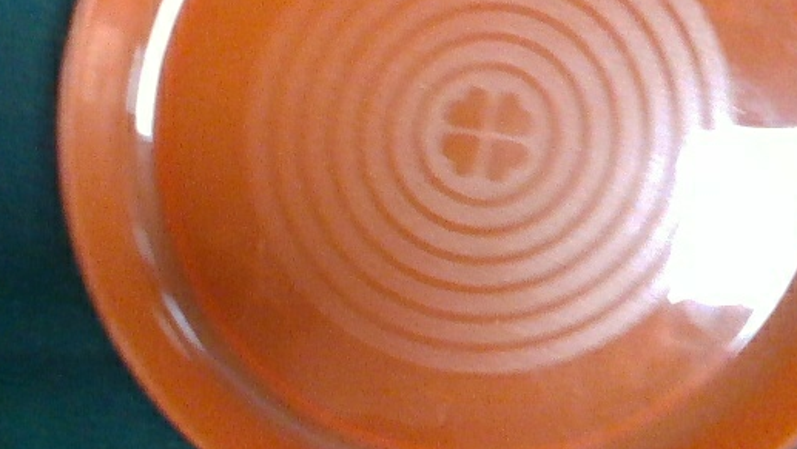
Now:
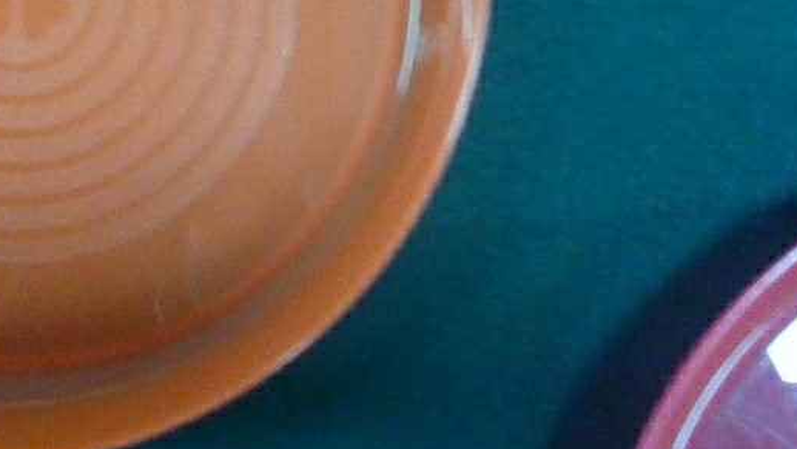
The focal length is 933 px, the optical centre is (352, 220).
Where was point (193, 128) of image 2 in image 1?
[623, 271]
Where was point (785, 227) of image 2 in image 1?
out of view
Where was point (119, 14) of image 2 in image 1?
[570, 165]
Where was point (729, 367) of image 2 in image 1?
out of view
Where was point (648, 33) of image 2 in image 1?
out of view
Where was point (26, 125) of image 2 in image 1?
[479, 252]
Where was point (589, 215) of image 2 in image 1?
out of view
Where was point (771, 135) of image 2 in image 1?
out of view
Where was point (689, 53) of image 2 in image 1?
out of view
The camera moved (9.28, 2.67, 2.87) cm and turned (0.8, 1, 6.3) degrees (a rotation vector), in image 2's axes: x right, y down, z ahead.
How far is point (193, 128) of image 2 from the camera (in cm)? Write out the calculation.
Same point in image 1: (623, 271)
Lens distortion: small
With the camera's turn undone = (623, 271) rotated by (-0.8, -1, -6.3) degrees = (610, 255)
Shift in x = 610 - 193 = 417 px
Pixels from centre = 610 - 352 = 258 px
Depth = (focal length · move right - pixels from centre · move ahead) / shift = (933 · 9.28 - 258 · 2.87) / 417 = (8658.24 - 740.46) / 417 = 7917.78 / 417 = 19.0 cm
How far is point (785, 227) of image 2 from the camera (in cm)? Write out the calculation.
Same point in image 1: out of view, so can't triangulate
Depth by eye ≈ 19.1 cm
